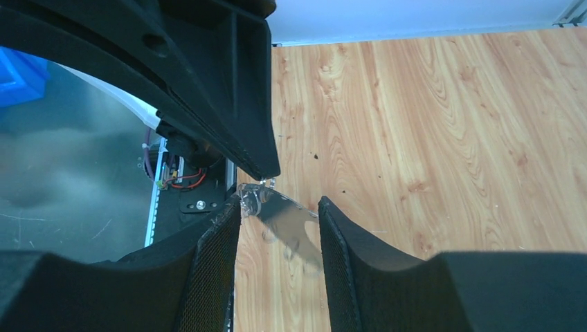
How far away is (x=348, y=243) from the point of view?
0.284ft

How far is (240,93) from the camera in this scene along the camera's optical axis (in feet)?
0.472

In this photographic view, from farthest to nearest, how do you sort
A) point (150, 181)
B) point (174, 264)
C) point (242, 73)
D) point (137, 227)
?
point (150, 181) → point (137, 227) → point (242, 73) → point (174, 264)

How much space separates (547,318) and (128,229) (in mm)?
504

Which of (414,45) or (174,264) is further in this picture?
(414,45)

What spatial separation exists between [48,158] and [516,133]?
0.799m

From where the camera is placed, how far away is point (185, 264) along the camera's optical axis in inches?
2.75

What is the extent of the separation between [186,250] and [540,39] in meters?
0.777

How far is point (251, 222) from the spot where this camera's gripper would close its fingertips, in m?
0.310

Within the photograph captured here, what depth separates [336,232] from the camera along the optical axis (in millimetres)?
96

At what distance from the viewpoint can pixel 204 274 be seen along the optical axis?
8.2 centimetres

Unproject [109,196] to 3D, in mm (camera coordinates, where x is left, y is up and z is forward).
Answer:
(289, -52, 471)

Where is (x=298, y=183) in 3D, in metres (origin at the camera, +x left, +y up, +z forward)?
(-0.013, -0.031, 0.472)

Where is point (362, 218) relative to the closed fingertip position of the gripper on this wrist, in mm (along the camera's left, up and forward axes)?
(-113, -62, 294)

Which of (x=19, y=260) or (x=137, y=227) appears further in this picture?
(x=137, y=227)

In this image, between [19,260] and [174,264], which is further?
[174,264]

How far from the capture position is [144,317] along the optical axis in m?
0.055

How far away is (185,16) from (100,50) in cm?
3.6

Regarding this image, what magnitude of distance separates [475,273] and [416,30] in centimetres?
73.0

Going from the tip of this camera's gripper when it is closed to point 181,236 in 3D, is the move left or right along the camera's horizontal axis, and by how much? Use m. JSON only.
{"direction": "left", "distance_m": 0.028}

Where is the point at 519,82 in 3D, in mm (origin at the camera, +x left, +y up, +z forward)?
(-421, 151, 543)

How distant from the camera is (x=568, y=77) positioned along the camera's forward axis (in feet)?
1.779

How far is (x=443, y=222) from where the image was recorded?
43.7 centimetres

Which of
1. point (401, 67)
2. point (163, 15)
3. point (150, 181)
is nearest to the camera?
point (163, 15)

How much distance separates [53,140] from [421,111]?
0.652 m

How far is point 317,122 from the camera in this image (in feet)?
1.710

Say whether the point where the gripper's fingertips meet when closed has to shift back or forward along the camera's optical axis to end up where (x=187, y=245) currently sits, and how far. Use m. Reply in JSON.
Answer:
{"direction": "back", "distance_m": 0.065}
